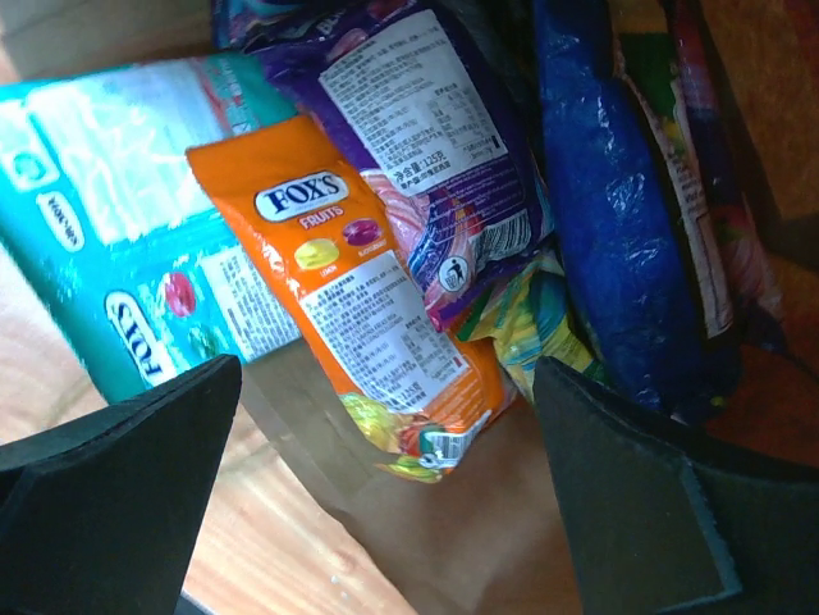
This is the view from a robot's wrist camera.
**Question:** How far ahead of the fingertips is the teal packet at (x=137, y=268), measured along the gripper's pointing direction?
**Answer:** 5.4 centimetres in the pointing direction.

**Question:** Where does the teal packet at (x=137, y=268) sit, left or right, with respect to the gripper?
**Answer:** From what I can see, left.

